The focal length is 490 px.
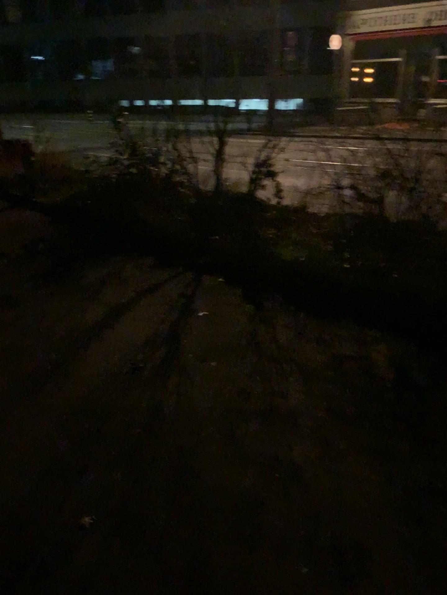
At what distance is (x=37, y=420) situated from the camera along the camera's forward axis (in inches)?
93.2

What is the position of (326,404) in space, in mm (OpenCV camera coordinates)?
(509, 559, 2424)

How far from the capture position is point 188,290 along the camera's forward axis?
3.96m

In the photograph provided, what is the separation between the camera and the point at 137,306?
12.0 feet

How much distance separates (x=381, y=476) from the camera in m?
1.95

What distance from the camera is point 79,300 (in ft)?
12.6

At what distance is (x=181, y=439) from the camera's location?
2.20 meters

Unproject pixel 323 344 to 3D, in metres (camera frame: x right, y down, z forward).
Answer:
(0.62, 0.33, 3.02)

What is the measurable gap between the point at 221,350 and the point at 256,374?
34cm

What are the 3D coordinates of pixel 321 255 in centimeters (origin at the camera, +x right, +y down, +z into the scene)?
(77, -28, 385)

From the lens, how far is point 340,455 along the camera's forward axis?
2.07 metres

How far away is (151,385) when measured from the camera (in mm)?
2631

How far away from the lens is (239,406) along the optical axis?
2.43m

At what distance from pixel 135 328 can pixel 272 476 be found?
64.9 inches
